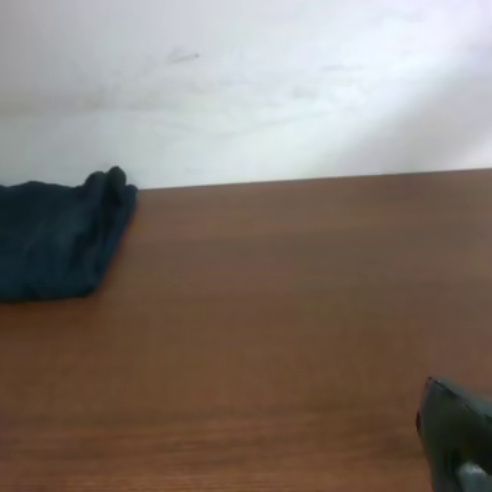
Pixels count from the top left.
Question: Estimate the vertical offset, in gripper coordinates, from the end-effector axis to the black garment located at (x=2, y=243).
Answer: 13 centimetres down.

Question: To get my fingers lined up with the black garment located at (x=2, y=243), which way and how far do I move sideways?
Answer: 22 centimetres to the left.

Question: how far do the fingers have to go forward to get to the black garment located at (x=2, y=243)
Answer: Around 36 centimetres.

